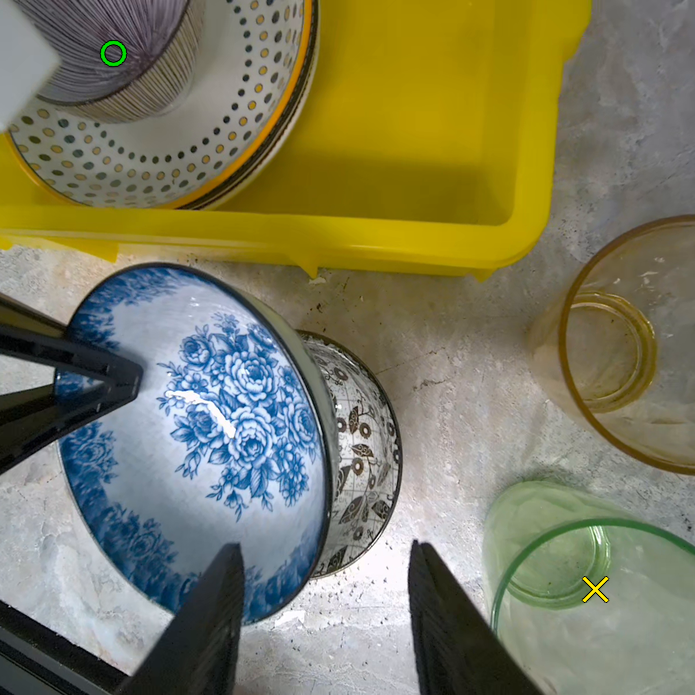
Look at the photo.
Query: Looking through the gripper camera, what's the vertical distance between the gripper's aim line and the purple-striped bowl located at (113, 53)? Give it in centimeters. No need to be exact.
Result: Just 12 cm up.
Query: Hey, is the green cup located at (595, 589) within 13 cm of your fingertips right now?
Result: no
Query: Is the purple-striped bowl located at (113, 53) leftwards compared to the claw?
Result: yes
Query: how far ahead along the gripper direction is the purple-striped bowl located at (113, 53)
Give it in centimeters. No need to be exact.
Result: Roughly 19 cm ahead of the tips.
